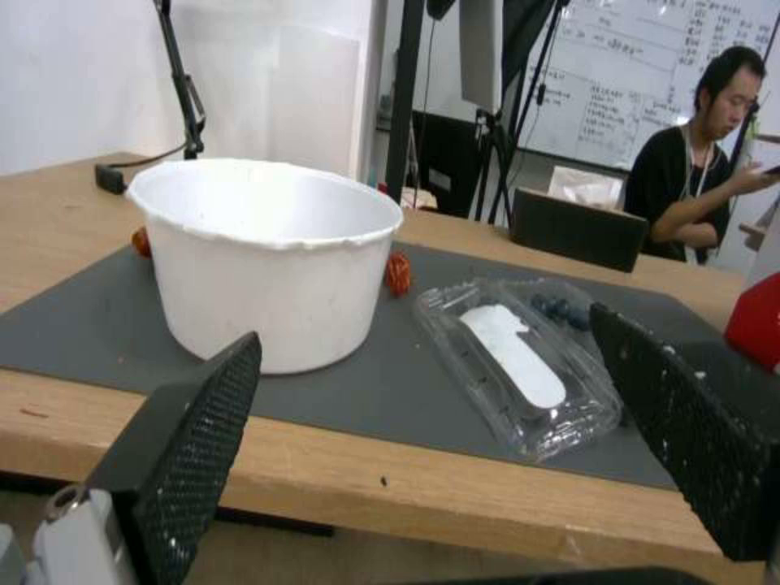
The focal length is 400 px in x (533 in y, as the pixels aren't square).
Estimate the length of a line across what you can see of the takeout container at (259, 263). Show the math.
Physical span: about 17.9 cm
Opposite edges: (149, 238), (378, 291)
Span in the image = sqrt((378 - 149)^2 + (291 - 238)^2) = 235 px
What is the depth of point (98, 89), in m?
0.765
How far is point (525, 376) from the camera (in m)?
0.318
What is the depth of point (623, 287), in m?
0.642
